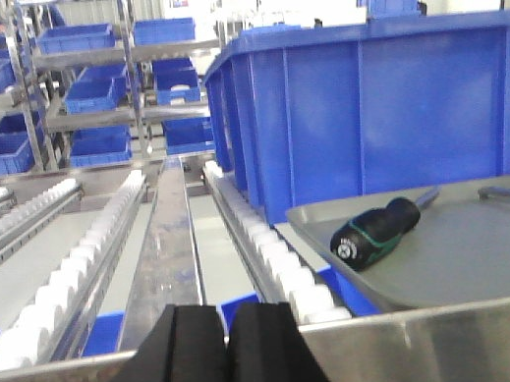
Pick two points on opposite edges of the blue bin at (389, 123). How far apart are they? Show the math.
True span ≈ 15.1 cm
Edges: (375, 21), (398, 189)
Span in the image = √((398 − 375)² + (189 − 21)²) = 170 px
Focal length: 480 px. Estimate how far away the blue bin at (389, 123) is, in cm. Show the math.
Distance from the camera = focal length × true span / span in the image = 480 × 15.1 / 170 = 42.6 cm
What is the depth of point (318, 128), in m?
0.434
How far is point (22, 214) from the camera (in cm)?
72.2
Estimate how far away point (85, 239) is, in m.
0.485
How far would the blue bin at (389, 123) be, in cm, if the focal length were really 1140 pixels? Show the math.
Distance from the camera = focal length × true span / span in the image = 1140 × 15.1 / 170 = 101.3 cm
